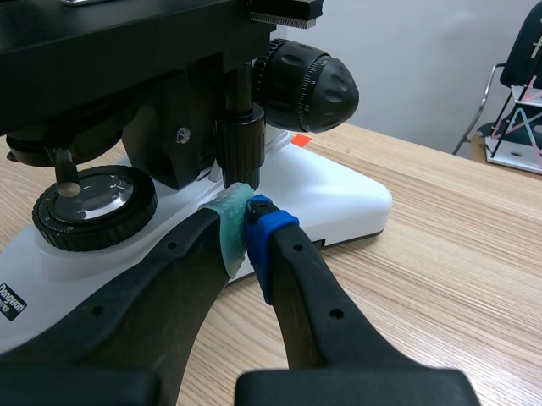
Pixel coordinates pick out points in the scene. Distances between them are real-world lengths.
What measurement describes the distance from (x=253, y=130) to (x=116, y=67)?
0.08 meters

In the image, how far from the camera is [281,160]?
0.27 metres

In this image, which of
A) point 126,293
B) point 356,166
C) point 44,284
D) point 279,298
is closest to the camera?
point 126,293

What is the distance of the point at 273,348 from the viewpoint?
213 millimetres

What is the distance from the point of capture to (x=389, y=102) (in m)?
1.24

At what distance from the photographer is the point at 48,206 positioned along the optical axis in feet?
0.59

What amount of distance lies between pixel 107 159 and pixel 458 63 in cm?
113.0

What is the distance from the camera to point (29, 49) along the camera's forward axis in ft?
0.25

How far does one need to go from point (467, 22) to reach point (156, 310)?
4.097ft

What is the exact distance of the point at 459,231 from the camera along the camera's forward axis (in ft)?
0.98

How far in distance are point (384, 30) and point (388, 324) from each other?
113.7 cm

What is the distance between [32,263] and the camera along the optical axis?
0.17 m

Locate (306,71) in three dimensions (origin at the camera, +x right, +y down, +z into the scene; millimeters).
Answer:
(18, -76, 194)

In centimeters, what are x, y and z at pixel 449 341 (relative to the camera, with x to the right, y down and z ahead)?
(11.5, 9.4, 21.9)

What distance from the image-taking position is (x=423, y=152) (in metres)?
0.40

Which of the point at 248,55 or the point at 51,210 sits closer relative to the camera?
the point at 248,55

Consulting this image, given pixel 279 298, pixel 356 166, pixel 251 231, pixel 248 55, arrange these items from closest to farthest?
pixel 279 298
pixel 251 231
pixel 248 55
pixel 356 166

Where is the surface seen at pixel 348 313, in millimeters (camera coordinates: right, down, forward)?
(15, 23, 68)

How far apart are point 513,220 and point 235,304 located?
27.1cm

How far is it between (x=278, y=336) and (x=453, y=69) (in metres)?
1.18

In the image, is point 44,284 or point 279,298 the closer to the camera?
point 279,298

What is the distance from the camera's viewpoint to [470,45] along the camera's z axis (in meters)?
1.03

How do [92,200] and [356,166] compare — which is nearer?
[92,200]
